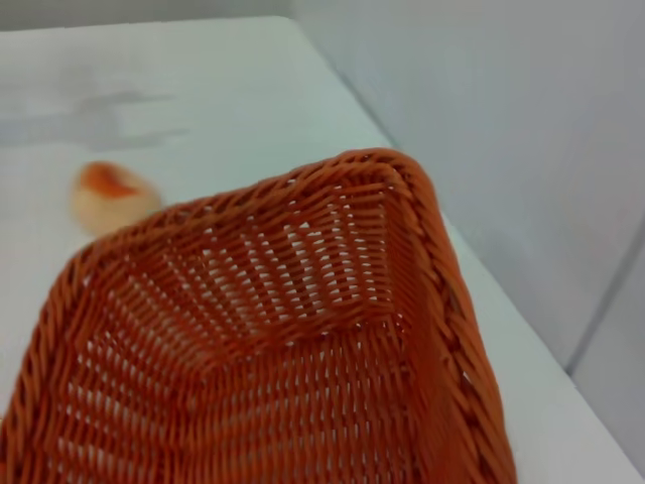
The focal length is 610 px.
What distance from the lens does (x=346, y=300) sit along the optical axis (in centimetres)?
38.8

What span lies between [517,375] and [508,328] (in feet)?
0.132

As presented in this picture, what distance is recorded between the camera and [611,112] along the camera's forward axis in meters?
0.319

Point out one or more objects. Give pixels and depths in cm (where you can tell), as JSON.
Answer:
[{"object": "pastry", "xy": [109, 195]}, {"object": "orange basket", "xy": [282, 343], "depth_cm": 39.3}]

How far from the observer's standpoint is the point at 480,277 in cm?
46.5

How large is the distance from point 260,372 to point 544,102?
0.780 feet

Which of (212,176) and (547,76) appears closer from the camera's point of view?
(547,76)

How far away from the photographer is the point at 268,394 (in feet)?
1.204

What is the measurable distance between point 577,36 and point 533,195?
0.103 meters

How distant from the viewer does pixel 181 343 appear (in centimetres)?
37.2

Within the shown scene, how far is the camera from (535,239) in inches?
15.88

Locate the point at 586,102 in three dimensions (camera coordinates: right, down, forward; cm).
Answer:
(13.9, -7.7, 33.4)

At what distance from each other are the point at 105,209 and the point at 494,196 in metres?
0.279

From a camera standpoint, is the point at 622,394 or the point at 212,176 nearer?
the point at 622,394

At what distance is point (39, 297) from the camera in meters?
0.406

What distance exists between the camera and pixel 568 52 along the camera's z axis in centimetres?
33.8

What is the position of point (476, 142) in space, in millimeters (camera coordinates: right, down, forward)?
(107, -74, 447)
